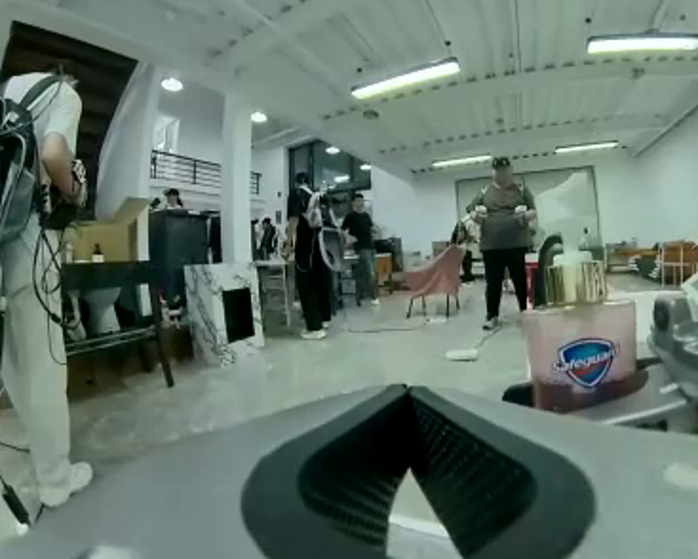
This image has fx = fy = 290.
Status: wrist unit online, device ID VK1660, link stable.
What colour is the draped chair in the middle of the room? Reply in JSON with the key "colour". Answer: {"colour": "pink"}
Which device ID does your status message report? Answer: The status message reports device ID VK1660.
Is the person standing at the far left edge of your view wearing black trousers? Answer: No, the trousers are white.
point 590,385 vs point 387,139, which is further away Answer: Point 387,139.
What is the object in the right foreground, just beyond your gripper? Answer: It is a Safeguard pump bottle with pinkish liquid in it.
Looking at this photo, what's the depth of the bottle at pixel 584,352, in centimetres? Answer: About 13 cm.
